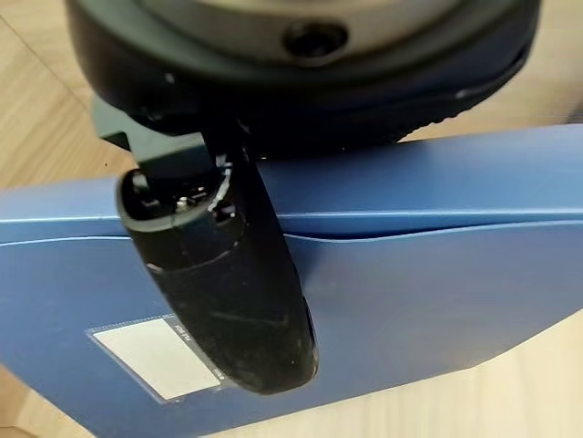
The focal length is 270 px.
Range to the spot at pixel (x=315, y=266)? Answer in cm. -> 9.0 centimeters
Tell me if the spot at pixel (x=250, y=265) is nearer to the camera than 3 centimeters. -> no
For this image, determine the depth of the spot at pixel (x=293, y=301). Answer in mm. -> 72 millimeters
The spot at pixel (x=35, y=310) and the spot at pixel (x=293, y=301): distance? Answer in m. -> 0.103 meters
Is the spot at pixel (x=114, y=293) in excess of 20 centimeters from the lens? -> no
